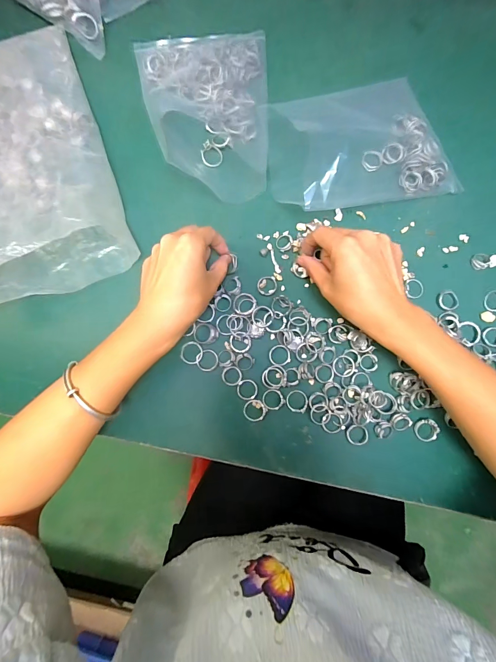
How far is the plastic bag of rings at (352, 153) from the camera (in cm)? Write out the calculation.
Edge pixels: (268, 185), (450, 162)
Actual span ≈ 20.1 cm
Span in the image = √((450 − 268)² + (185 − 162)²) = 183 px
Focal length ≈ 320 px
Depth = focal length × actual span / span in the image = 320 × 20.1 / 183 = 35.1 cm
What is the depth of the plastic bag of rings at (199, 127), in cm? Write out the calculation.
Edge pixels: (222, 34), (222, 201)
Actual span ≈ 18.1 cm
Span in the image = 201 − 34 = 167 px
Depth = focal length × actual span / span in the image = 320 × 18.1 / 167 = 34.7 cm
